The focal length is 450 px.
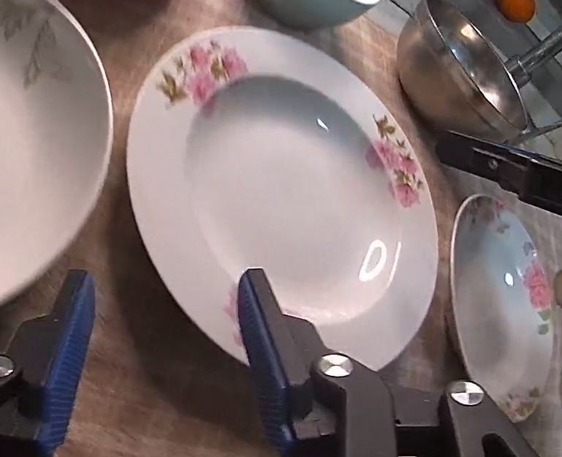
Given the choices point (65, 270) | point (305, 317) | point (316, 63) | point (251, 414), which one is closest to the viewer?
point (65, 270)

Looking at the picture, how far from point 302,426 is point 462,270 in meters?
0.293

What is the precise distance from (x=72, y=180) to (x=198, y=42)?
10.6 centimetres

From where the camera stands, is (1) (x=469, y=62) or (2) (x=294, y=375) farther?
(1) (x=469, y=62)

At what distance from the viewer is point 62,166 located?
16.9 centimetres

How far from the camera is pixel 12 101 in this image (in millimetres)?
175

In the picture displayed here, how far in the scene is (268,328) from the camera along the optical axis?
0.095 m

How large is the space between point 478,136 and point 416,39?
0.091m

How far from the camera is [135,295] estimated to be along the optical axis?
0.186 meters

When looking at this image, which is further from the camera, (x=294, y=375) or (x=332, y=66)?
(x=332, y=66)

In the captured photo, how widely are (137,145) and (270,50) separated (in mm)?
117

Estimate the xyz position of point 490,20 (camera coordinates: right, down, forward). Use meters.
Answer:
(0.320, -0.274, 0.547)

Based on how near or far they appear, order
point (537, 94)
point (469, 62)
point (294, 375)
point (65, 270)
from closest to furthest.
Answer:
1. point (294, 375)
2. point (65, 270)
3. point (469, 62)
4. point (537, 94)

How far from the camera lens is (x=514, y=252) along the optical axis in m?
0.362

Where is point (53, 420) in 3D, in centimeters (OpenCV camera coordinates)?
(-3.8, 3.6, 6.8)

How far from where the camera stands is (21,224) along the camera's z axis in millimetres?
158

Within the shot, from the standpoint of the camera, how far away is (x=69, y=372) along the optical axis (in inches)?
3.13

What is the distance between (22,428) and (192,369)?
13.1 cm

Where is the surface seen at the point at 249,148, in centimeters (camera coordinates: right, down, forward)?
(-1.7, -4.3, 24.3)

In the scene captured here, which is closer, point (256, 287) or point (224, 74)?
point (256, 287)

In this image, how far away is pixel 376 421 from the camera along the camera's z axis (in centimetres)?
7.0

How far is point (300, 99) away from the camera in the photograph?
26.8 centimetres

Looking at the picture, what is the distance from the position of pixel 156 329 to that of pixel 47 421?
4.83 inches
